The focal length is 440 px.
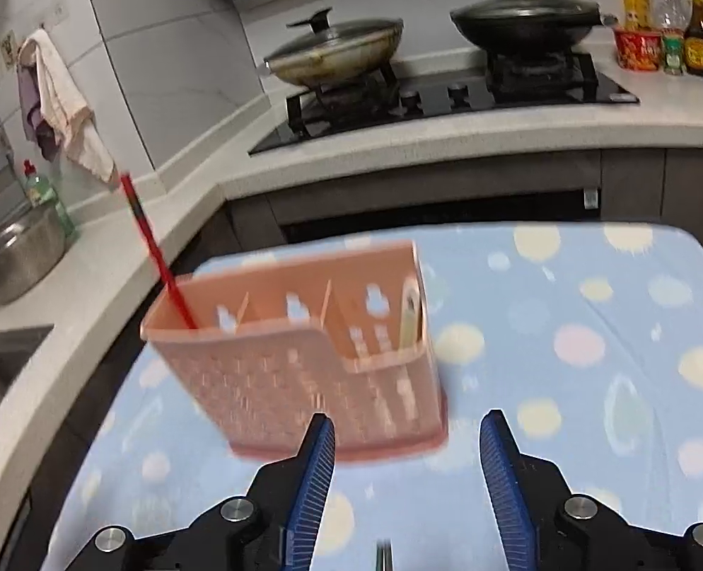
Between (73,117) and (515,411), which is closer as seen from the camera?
(515,411)

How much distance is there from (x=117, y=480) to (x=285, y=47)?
0.875 meters

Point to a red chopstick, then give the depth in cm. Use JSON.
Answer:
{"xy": [156, 258], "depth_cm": 30.2}

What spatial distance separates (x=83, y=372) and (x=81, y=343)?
36 millimetres

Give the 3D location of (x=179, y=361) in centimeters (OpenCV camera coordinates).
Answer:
(-11.7, 4.9, 27.8)

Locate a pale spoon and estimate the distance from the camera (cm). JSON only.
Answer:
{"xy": [409, 323], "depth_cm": 29.0}

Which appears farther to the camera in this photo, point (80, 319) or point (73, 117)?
point (73, 117)

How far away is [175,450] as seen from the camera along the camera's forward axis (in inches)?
14.49

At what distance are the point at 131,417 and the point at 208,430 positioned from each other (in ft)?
0.381

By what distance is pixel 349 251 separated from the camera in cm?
27.8

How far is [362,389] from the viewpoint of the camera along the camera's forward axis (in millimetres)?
265

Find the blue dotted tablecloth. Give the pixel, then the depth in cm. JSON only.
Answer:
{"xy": [617, 380], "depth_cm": 29.7}

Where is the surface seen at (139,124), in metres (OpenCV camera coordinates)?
(-0.428, -0.323, 0.762)

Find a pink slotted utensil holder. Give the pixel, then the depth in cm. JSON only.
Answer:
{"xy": [305, 365], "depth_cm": 25.3}

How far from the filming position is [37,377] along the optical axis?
0.443m

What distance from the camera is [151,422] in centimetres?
40.5

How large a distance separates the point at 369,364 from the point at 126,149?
0.789 metres

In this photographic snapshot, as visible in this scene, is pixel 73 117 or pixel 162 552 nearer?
pixel 162 552

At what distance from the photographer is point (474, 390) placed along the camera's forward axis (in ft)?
1.099

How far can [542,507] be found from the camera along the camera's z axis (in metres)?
0.070

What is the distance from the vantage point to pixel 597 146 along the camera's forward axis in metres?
0.586
